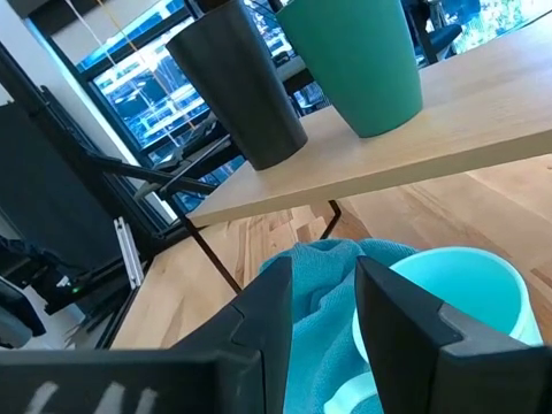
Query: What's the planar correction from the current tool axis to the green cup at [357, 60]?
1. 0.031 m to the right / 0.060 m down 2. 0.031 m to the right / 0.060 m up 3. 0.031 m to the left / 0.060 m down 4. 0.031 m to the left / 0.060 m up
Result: 2. 0.031 m to the right / 0.060 m up
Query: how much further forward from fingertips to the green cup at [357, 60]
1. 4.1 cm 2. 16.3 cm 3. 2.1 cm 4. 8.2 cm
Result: 2. 16.3 cm
